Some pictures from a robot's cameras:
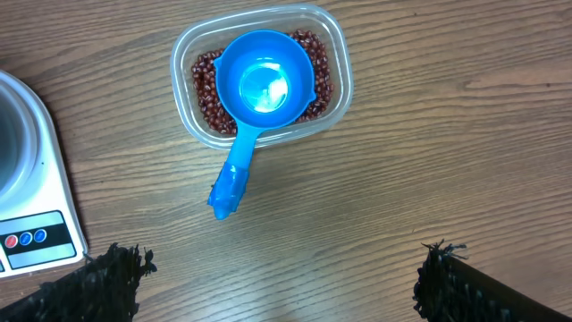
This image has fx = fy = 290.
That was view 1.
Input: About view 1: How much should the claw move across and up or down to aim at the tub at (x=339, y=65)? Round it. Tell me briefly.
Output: Roughly 5 cm to the right and 4 cm up.
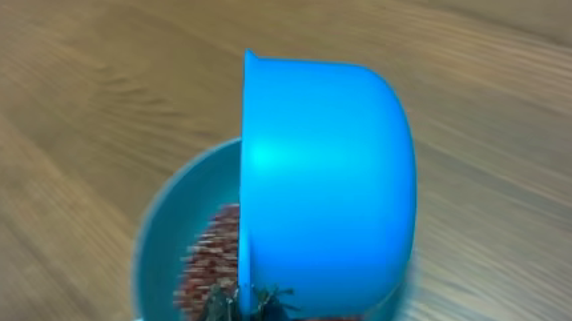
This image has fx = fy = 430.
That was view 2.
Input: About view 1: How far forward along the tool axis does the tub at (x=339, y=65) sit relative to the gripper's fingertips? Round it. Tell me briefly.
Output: Approximately 21 cm.
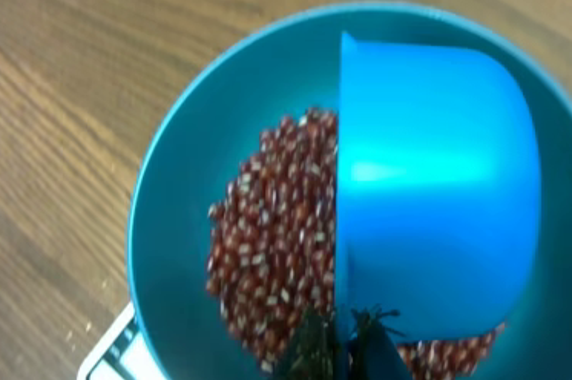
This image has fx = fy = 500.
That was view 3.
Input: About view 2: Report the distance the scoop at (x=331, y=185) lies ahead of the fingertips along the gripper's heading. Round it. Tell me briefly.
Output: Looks like 2 cm.
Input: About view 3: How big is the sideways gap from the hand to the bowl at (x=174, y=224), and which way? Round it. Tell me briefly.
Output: Roughly 7 cm to the left.
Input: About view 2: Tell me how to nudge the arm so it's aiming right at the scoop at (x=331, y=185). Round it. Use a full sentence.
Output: The offset is 2 cm to the right and 2 cm up.
